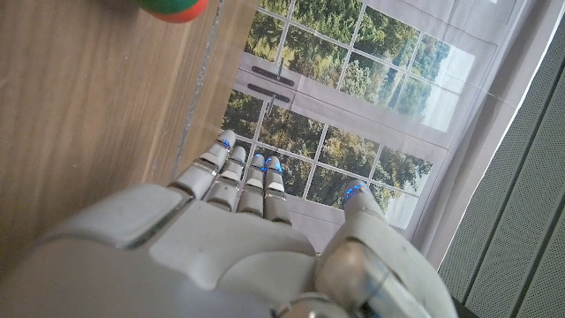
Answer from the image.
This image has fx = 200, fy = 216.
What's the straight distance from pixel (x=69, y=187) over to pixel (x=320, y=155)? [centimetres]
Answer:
54.7
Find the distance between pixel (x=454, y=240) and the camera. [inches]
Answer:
50.6
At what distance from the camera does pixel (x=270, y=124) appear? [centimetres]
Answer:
58.4
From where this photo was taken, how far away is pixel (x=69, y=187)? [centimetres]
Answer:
13.8
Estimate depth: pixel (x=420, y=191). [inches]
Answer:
26.8
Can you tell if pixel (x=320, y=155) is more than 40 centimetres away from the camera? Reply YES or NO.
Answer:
YES
